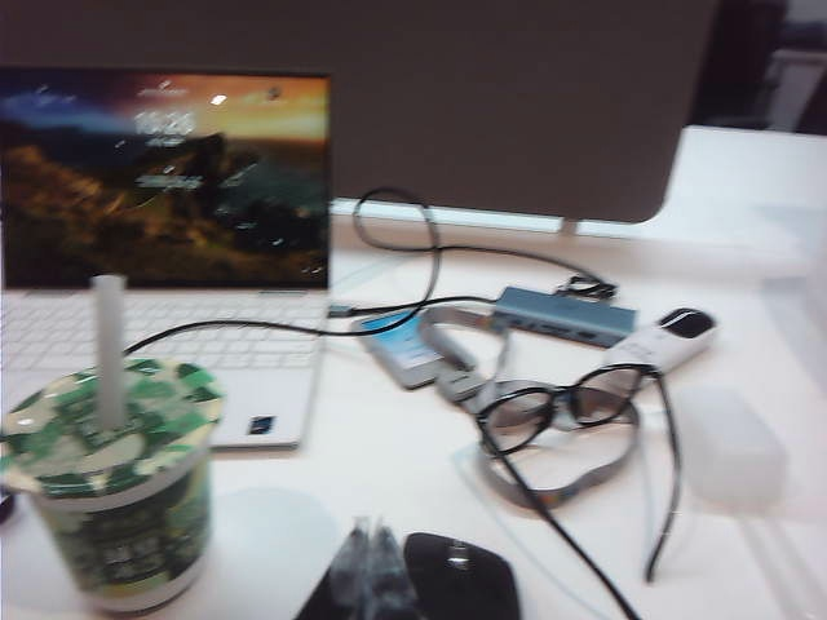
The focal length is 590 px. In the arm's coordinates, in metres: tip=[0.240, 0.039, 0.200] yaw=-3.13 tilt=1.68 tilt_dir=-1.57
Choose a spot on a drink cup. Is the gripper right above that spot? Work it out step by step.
Drink cup: pixel (119, 496)
Spot straight below the gripper: below the image
Offset right in the image ≈ -0.106 m
Offset up in the image ≈ 0.096 m
Image right, in the arm's axes = (cos(yaw), sin(yaw)) = (cos(-3.13), sin(-3.13)) = (-1.000, -0.012)
Image up, in the arm's axes = (-sin(yaw), cos(yaw)) = (0.012, -1.000)
Move = offset right * image right + offset up * image up = -0.106 * (-1.000, -0.012) + 0.096 * (0.012, -1.000) = (0.107, -0.095) m
New position = tip + move = (0.240, 0.039) + (0.107, -0.095) = (0.347, -0.056) m
Distance to move = sqrt(0.107^2 + (-0.095)^2) = 0.143 m
Lined up (within 0.02 m)? 0.143 >= 0.02, so no
